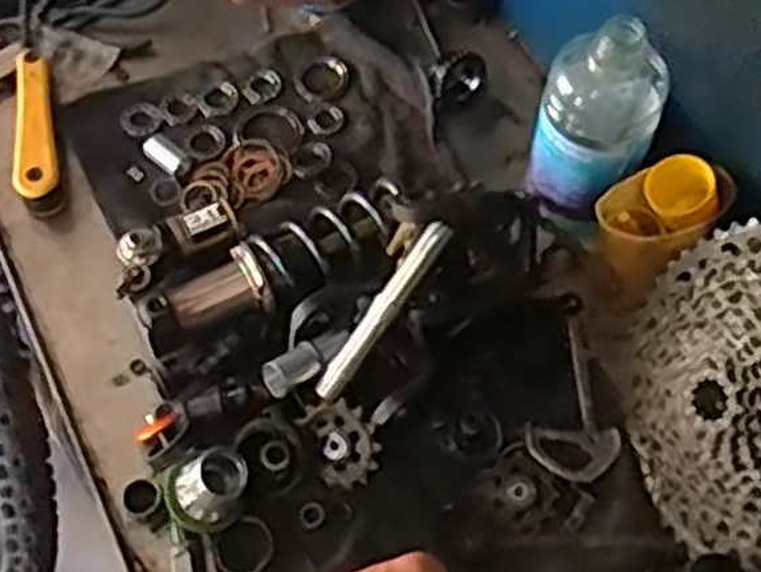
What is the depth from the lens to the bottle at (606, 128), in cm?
63.0
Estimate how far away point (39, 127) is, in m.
0.708
